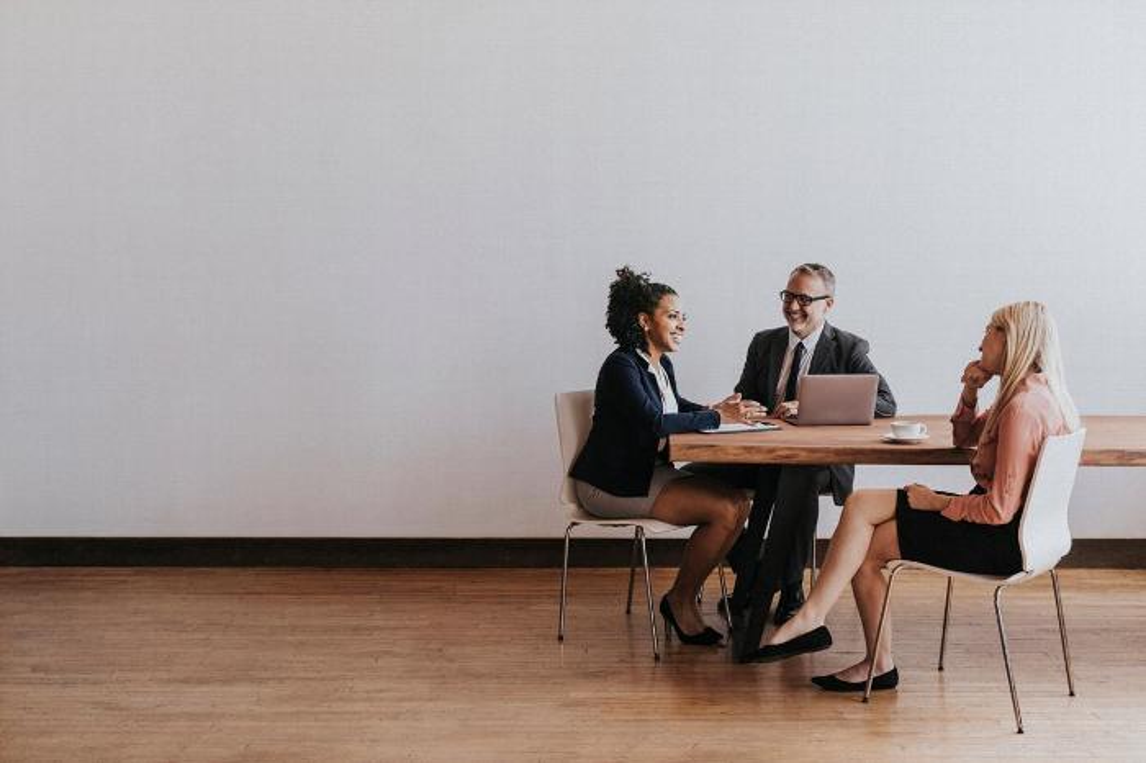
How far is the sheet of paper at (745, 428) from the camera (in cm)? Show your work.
Edge pixels: (700, 430), (778, 426)
Physical size ≈ 25.8 cm
Size in pixels = √((778 - 700)² + (430 - 426)²) = 78 px
Focal length ≈ 1320 px
Depth = focal length · physical size / size in pixels = 1320 · 25.8 / 78 = 436.6 cm
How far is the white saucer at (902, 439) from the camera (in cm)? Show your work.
Edge pixels: (881, 438), (926, 440)
Physical size ≈ 13.7 cm
Size in pixels = √((926 - 881)² + (440 - 438)²) = 45 px
Depth = focal length · physical size / size in pixels = 1320 · 13.7 / 45 = 401.9 cm
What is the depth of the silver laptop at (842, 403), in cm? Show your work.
Edge pixels: (796, 400), (877, 399)
Physical size ≈ 27.4 cm
Size in pixels = √((877 - 796)² + (400 - 399)²) = 81 px
Depth = focal length · physical size / size in pixels = 1320 · 27.4 / 81 = 446.5 cm
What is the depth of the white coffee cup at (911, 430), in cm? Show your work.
Edge pixels: (890, 431), (927, 431)
Physical size ≈ 11.4 cm
Size in pixels = 927 - 890 = 37 px
Depth = focal length · physical size / size in pixels = 1320 · 11.4 / 37 = 406.7 cm
